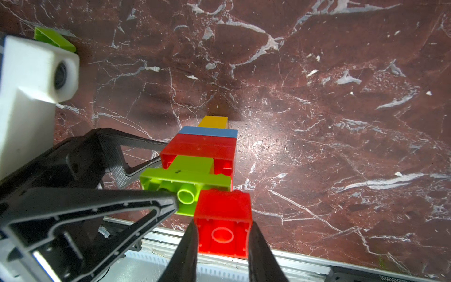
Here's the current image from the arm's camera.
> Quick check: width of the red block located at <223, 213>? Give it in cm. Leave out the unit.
3.2
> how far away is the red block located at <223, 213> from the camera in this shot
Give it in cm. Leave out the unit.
8.8
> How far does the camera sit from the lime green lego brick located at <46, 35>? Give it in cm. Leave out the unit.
18.9
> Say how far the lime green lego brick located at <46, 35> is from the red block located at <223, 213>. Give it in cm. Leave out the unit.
28.1
